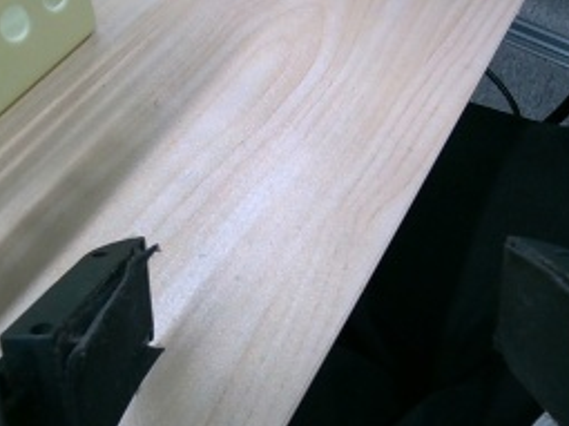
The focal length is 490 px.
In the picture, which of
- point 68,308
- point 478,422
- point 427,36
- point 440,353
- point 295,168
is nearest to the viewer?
point 68,308

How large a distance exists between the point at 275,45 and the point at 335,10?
0.03m

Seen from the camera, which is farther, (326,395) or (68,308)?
(326,395)

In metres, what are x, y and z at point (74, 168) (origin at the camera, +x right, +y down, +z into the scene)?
(-0.057, -0.012, 0.133)

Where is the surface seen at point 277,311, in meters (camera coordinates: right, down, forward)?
(-0.002, 0.024, 0.117)

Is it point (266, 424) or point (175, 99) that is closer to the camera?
point (266, 424)

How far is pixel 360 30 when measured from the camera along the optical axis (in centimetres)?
17.0

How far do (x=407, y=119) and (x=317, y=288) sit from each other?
0.06m

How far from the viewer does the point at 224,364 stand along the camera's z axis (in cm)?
11.0

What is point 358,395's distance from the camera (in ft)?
0.71

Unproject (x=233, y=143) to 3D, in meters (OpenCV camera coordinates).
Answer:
(-0.015, -0.020, 0.141)

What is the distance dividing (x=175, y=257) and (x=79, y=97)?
62 mm

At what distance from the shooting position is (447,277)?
250 mm

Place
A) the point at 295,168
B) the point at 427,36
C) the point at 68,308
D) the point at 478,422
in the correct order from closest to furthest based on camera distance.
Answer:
the point at 68,308 < the point at 295,168 < the point at 427,36 < the point at 478,422

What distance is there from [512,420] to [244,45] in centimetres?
18.4

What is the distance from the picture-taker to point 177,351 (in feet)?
0.36

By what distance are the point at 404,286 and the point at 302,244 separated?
0.14 metres

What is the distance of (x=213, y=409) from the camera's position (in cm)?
10.5

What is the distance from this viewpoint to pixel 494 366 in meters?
0.22

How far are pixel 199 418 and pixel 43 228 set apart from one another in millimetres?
62

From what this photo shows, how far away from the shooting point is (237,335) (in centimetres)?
11.3

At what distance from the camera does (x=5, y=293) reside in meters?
0.11
